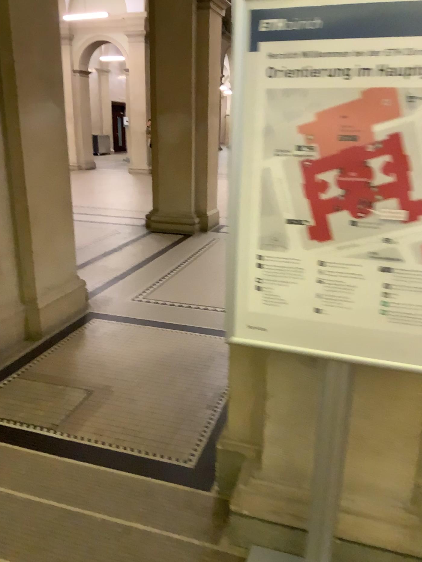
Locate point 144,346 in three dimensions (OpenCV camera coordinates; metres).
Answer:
(-0.48, 0.47, 3.45)

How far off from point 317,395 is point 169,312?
2.55m

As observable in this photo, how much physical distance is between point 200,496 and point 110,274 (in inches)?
127

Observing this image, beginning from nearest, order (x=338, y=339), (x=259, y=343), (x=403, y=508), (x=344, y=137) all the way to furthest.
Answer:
(x=344, y=137) → (x=338, y=339) → (x=259, y=343) → (x=403, y=508)

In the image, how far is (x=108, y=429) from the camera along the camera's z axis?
98.3 inches

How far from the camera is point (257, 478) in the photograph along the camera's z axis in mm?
1817

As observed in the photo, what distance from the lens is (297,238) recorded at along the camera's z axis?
46.8 inches

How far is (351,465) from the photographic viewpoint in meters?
1.68

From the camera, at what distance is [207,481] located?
7.02 ft

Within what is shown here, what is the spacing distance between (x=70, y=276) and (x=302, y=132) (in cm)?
310

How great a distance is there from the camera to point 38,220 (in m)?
3.41

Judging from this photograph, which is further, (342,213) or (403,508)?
(403,508)

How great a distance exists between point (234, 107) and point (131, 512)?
164 cm

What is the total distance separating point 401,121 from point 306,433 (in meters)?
1.11

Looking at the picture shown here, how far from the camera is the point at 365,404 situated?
63.0 inches

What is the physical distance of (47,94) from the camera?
130 inches

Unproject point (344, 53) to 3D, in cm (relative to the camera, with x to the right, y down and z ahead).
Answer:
(29, -50, 103)

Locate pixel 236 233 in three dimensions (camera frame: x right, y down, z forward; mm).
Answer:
(68, -124, 1249)

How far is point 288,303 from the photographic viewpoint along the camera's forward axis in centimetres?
125

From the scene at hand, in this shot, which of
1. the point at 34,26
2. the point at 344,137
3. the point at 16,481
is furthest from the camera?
the point at 34,26

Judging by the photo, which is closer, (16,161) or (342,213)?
(342,213)

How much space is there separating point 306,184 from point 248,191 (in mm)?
148
